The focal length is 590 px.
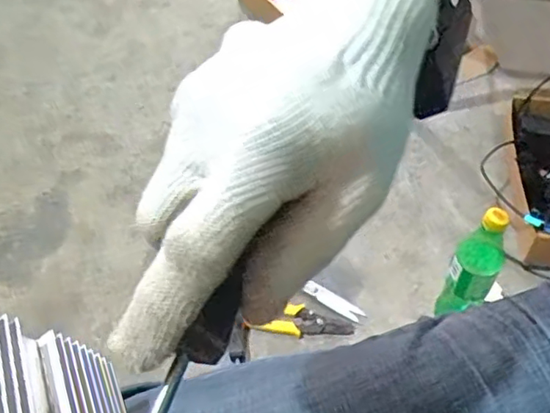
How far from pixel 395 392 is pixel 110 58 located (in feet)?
3.36

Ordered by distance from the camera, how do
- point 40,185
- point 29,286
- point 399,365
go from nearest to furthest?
1. point 399,365
2. point 29,286
3. point 40,185

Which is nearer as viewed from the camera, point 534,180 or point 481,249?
point 481,249

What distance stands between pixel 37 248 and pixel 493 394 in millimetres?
804

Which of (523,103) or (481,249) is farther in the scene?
(523,103)

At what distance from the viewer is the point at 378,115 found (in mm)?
219

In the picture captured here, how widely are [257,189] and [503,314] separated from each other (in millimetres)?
230

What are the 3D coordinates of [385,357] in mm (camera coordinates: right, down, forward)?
(63, 86, 337)

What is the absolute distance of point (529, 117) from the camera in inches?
44.66

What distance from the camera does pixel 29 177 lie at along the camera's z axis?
103.2 cm

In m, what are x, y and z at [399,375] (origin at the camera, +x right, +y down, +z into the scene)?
(0.068, 0.092, 0.322)

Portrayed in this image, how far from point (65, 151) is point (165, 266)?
0.93 meters

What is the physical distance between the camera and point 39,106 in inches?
43.95

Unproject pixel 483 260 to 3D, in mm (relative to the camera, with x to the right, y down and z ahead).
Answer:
(284, 73, 811)

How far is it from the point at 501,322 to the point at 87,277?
0.72 metres

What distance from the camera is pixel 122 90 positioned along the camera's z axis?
3.751ft

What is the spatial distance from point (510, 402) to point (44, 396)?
9.14 inches

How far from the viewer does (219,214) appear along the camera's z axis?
0.643ft

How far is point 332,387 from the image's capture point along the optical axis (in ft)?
1.06

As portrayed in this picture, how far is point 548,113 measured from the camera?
113.9 centimetres

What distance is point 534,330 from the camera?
34.1 cm

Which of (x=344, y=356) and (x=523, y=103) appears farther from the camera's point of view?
(x=523, y=103)

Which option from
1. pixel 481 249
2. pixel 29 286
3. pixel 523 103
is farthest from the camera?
pixel 523 103
